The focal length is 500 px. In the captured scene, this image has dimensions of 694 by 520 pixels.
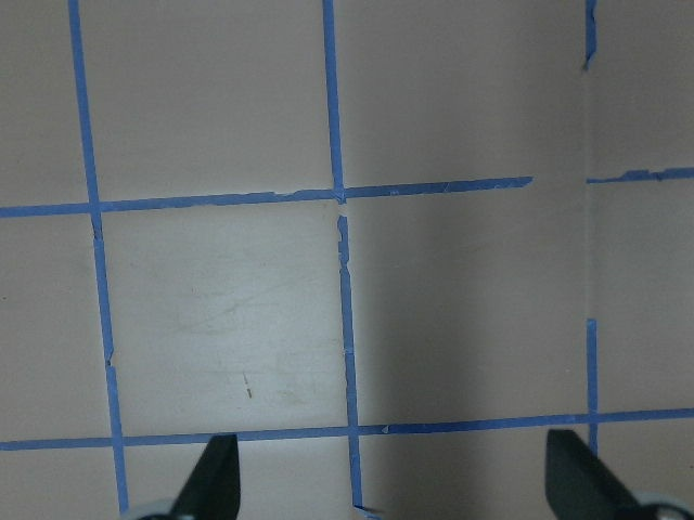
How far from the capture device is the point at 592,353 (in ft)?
1.640

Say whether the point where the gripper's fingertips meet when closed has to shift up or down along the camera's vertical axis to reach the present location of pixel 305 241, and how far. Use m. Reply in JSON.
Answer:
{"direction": "up", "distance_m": 0.078}

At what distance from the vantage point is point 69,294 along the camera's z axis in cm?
50.1

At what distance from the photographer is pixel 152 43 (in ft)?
1.565

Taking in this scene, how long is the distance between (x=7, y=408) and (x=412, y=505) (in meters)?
0.428

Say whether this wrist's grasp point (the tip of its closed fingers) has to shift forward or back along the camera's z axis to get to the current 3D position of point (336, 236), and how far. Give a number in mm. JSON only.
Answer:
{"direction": "forward", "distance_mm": 332}

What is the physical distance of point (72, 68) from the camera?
0.480 m

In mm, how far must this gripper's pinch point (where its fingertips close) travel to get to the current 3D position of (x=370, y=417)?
363

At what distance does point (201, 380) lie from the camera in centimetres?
50.8

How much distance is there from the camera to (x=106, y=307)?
0.502 meters

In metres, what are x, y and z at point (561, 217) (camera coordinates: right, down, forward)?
(0.205, -0.044, 0.488)

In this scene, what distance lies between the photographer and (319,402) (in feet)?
1.669

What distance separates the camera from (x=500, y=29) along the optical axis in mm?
472

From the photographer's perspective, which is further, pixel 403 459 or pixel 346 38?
pixel 403 459

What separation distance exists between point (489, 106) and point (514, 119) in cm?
2.7

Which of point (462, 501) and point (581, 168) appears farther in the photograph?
point (462, 501)

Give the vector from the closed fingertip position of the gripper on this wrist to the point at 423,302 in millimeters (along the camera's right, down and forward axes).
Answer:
(60, -17, 337)

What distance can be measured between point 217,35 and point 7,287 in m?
0.325

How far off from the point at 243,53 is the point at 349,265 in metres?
0.226

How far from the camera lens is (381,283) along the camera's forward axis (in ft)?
1.628

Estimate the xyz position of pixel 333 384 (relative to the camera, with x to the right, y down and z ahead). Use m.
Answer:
(-0.017, 0.123, 0.507)

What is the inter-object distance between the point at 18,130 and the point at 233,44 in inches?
8.87

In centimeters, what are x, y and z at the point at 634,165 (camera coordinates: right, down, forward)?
(27.4, -9.3, 48.2)

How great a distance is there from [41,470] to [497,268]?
510mm
